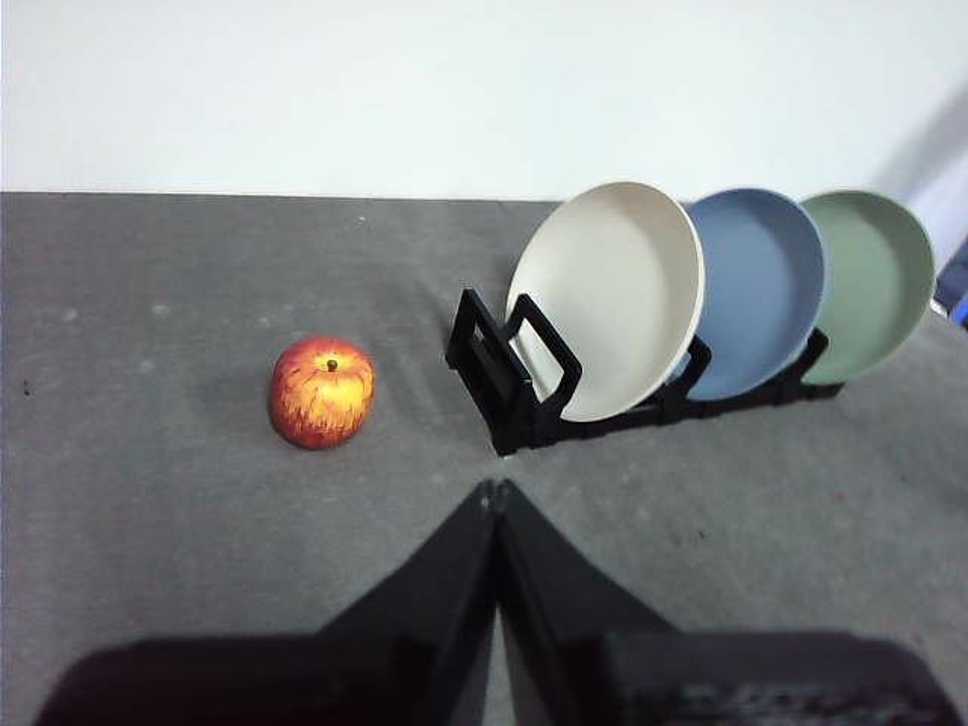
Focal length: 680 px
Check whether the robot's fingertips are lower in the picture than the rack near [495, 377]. Yes.
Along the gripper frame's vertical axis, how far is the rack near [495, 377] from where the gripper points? Down 129 mm.
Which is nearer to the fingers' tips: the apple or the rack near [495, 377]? The apple.
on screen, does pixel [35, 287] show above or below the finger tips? Above.
